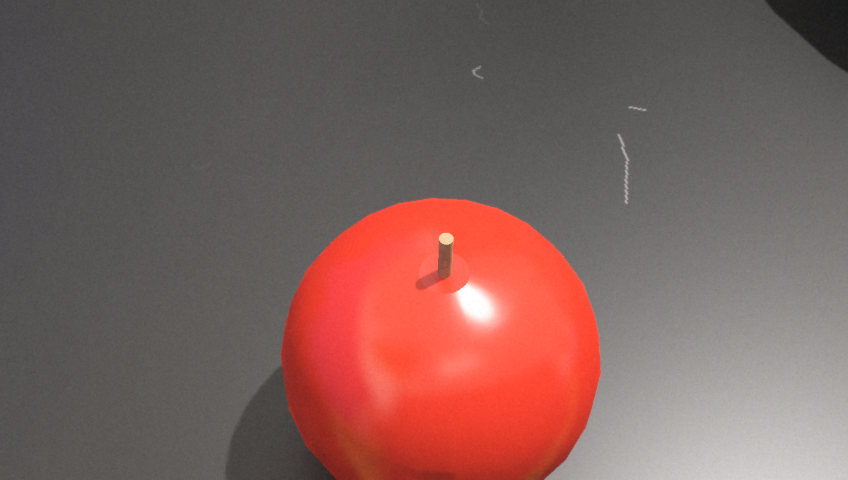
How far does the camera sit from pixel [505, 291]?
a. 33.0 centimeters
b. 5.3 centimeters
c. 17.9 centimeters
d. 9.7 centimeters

c

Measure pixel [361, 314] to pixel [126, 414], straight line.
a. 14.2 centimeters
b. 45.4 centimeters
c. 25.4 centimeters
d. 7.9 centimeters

d

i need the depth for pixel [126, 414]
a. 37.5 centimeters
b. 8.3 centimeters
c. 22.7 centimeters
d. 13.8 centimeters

c

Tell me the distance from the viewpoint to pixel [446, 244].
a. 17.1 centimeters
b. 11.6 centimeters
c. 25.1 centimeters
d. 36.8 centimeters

a

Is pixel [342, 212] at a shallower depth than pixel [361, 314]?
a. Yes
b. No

b

